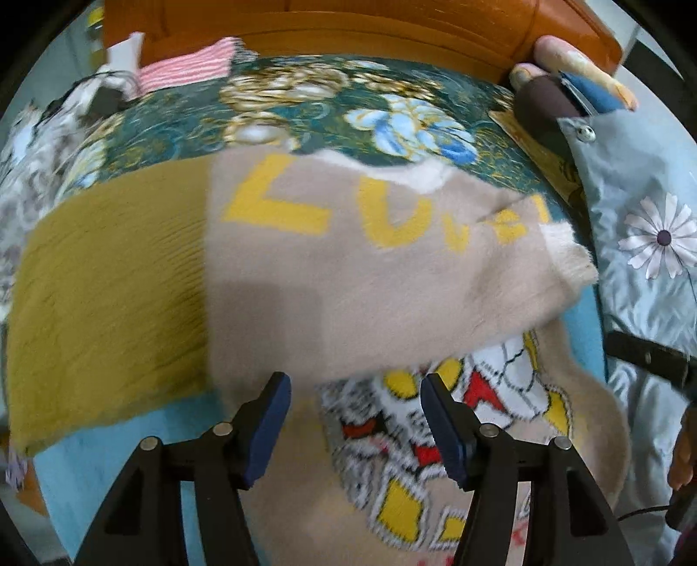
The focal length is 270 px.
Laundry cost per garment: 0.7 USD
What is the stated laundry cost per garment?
The stated laundry cost is 0.7 USD per garment.
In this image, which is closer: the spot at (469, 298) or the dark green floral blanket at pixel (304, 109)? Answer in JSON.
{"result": "spot at (469, 298)"}
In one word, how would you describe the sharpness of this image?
Soft
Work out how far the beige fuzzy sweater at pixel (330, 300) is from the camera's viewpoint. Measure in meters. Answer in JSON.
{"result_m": 0.136}
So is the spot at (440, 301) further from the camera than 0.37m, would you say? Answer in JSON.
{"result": false}
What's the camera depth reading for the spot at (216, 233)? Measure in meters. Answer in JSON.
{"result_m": 0.116}
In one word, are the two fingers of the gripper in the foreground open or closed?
Open
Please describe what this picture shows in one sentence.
A black two-fingered gripper is positioned above a beige fuzzy garment with yellow lettering and a colourful cartoon design, which lies on a bed with a floral cover and a wooden headboard.
